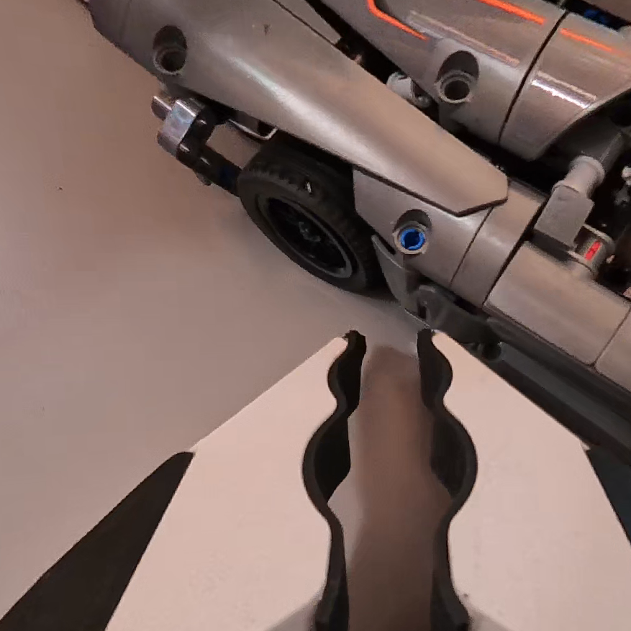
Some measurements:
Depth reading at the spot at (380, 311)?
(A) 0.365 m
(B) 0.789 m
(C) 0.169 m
(C) 0.169 m
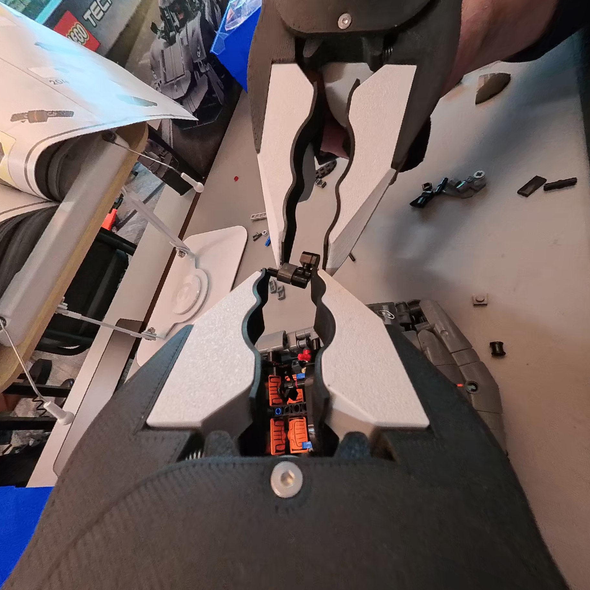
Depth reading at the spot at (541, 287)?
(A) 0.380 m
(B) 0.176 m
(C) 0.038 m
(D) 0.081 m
(B) 0.176 m
